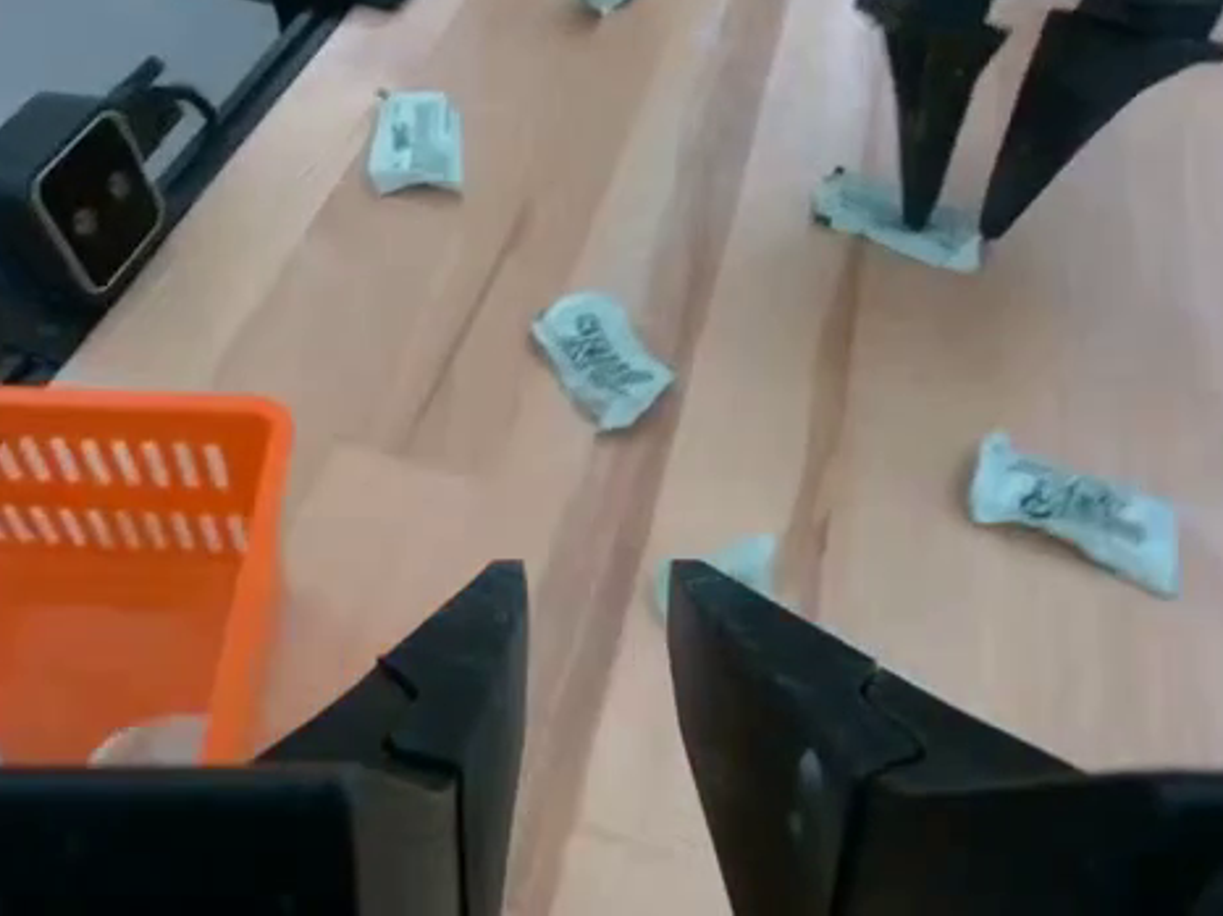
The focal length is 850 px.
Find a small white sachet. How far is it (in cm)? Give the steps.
Position in the image: (1098, 513)
Opposite edges: (975, 472), (1178, 552)
Size in pixels = √((1178 - 975)² + (552 - 472)²) = 218 px
Actual size ≈ 5.6 cm
Distance from the camera = focal length · actual size / size in pixels = 850 · 5.6 / 218 = 21.8 cm
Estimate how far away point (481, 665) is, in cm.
7.5
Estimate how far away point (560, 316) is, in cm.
26.5
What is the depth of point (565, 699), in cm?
20.3
